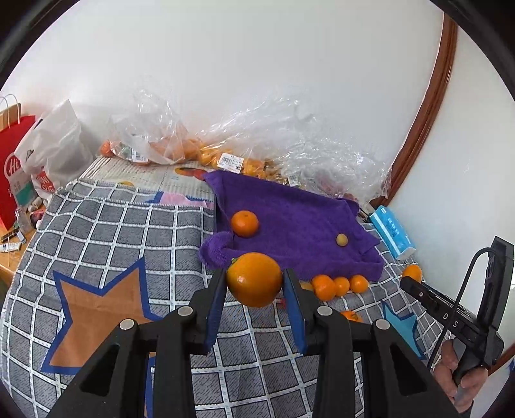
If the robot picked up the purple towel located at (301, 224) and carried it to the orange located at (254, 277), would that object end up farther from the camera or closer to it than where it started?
closer
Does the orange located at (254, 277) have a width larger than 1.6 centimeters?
yep
